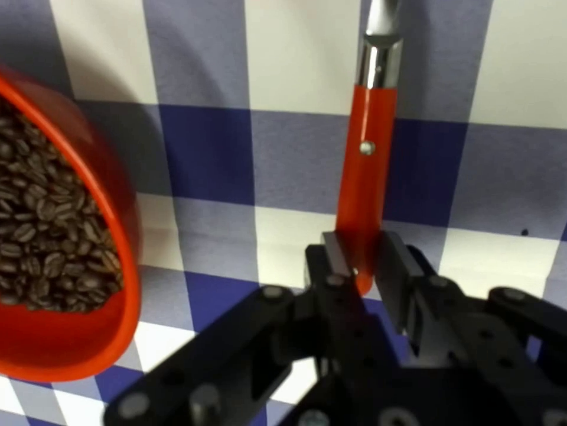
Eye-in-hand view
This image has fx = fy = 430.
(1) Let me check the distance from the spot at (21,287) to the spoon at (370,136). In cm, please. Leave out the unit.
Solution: 19.7
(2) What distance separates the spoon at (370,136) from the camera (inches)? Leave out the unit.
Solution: 5.8
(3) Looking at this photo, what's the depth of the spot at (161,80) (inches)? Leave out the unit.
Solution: 7.0
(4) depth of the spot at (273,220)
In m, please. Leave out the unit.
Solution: 0.199
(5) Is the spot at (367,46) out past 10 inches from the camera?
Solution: No
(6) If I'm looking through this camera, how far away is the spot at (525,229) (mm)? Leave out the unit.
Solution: 172
